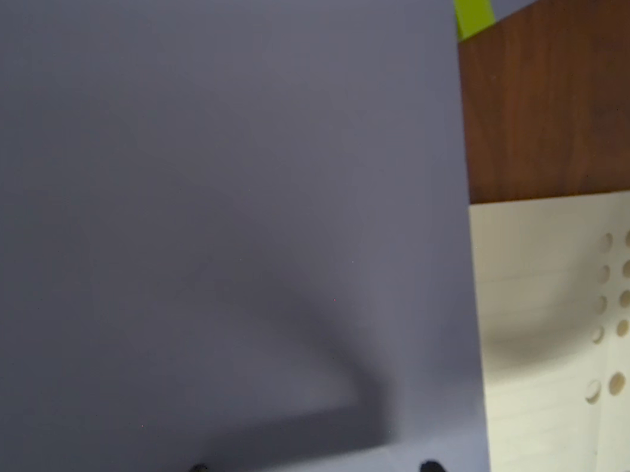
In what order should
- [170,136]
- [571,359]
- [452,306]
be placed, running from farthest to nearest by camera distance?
[571,359] → [452,306] → [170,136]

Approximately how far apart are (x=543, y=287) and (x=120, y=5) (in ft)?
0.439

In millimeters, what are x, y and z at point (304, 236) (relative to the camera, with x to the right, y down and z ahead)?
(-3, 0, 98)

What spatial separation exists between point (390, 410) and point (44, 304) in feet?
0.289

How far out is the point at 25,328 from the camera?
0.272 ft

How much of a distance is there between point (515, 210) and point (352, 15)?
0.229ft

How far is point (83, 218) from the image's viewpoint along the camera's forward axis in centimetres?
8.3

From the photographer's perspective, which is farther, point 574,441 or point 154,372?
point 574,441

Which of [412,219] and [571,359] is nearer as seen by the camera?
[412,219]

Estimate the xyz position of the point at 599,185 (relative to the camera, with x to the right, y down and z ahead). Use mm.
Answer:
(93, -15, 129)

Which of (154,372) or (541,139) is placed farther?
(541,139)

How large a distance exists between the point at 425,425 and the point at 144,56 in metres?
0.114

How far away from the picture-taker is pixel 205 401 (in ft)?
0.314

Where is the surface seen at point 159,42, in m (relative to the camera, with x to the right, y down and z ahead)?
(-0.032, -0.037, 0.083)

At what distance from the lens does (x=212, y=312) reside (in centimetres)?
9.4

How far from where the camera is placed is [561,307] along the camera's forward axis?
13.1 cm

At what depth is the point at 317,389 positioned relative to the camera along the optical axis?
0.341ft

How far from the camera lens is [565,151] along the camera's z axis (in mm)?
123

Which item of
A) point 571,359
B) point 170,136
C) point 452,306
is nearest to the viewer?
point 170,136

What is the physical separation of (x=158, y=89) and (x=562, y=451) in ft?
0.552

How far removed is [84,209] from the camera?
0.083 m

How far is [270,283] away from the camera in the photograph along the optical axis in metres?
0.097

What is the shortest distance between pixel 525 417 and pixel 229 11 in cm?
14.4
